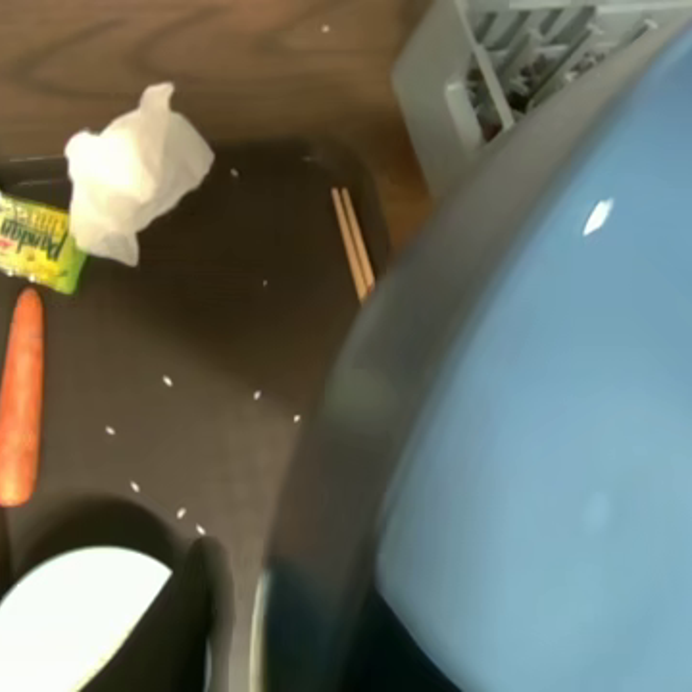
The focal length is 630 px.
From fingertips to the white tissue at (137, 164), what's the distance? (in m) Return JSON.
Answer: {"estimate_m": 0.381}
does the carrot at (14, 450) fall within 0.2 m of gripper tips
Return JSON.
Answer: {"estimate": false}
